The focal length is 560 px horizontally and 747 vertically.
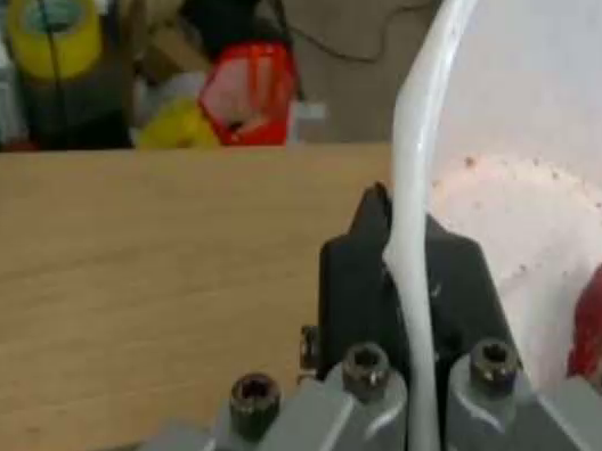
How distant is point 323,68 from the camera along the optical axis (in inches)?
90.11

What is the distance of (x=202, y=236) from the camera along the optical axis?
577mm

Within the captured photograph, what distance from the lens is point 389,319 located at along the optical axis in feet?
0.39

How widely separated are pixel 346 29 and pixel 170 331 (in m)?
2.13

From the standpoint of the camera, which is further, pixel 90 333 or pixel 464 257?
pixel 90 333

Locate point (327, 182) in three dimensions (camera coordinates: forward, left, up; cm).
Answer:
(65.5, -3.3, 3.8)

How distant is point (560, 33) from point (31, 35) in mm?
797

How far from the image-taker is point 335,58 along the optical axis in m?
2.34

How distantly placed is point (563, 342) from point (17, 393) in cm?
41.9

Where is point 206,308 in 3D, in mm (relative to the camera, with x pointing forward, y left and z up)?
(530, 88, -59)

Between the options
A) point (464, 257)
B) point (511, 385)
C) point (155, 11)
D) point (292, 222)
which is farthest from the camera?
point (155, 11)

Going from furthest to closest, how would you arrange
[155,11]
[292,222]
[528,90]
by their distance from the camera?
1. [155,11]
2. [292,222]
3. [528,90]

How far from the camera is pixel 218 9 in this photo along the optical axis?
80.36 inches

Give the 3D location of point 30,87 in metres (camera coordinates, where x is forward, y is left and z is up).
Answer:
(0.830, 0.392, 0.151)

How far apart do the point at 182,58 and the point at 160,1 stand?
328 millimetres

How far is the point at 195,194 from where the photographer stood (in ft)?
1.99

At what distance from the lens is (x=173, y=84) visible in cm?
173.8

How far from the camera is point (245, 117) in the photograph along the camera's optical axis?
5.350 ft

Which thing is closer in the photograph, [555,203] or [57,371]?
[555,203]

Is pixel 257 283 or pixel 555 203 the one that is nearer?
pixel 555 203

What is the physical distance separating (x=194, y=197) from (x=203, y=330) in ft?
0.43

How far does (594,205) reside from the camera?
0.23 m

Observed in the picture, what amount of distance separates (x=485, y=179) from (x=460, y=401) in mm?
132
